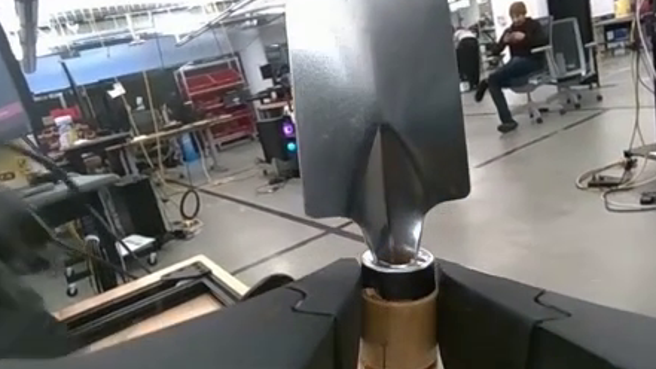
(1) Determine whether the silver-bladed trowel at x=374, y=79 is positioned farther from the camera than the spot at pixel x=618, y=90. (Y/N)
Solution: N.
